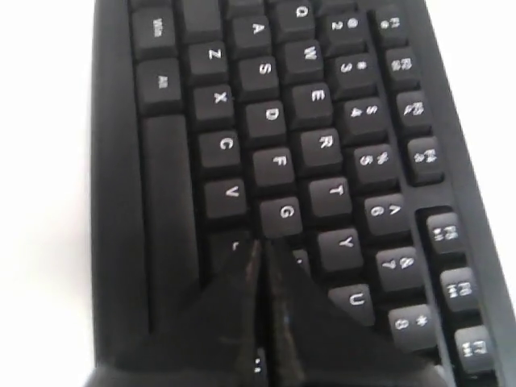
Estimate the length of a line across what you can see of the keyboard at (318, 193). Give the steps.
Actual span ≈ 14.6 cm
Endpoints: (92, 193), (479, 193)
Span in pixels = 479 − 92 = 387 px
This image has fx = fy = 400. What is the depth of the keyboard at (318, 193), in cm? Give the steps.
Distance = focal length × actual span / span in pixels = 400 × 14.6 / 387 = 15.1 cm
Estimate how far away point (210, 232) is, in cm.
14.3
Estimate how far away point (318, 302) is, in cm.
7.9
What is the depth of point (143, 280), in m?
0.140
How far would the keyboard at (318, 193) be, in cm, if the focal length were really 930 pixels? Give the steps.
Distance = focal length × actual span / span in pixels = 930 × 14.6 / 387 = 35.1 cm
